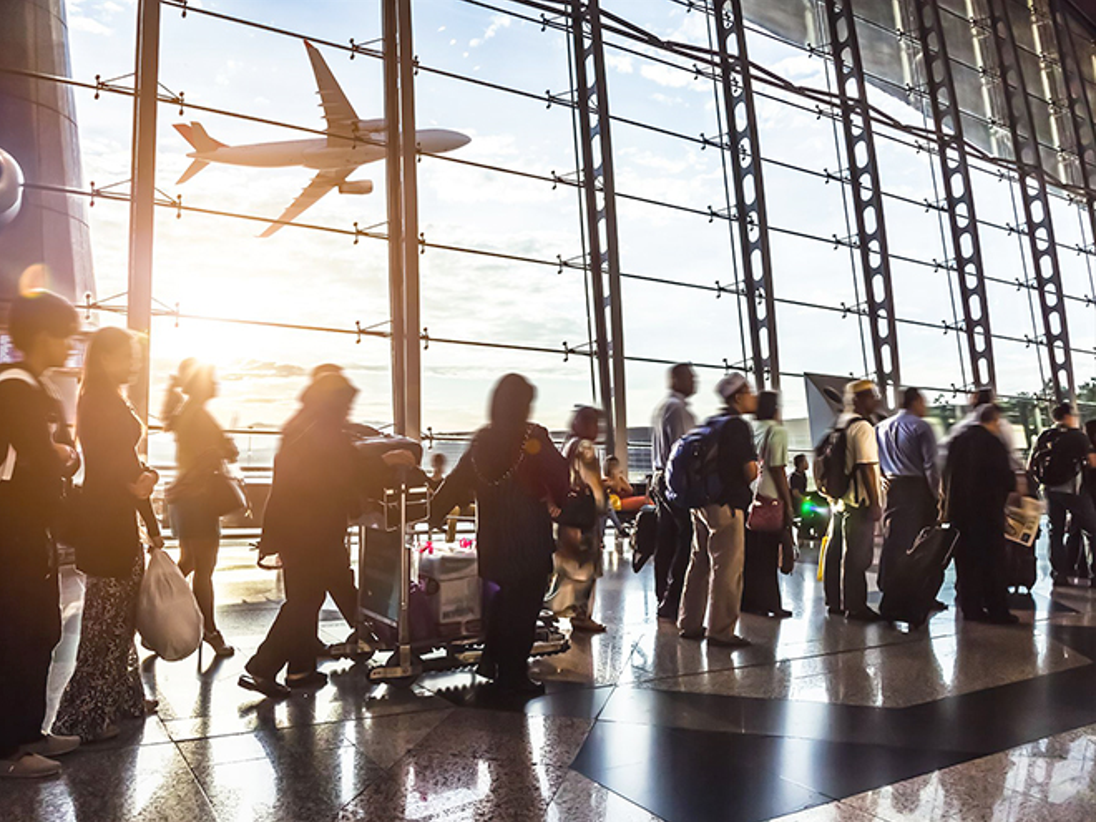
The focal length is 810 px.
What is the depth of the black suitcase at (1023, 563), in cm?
511.3
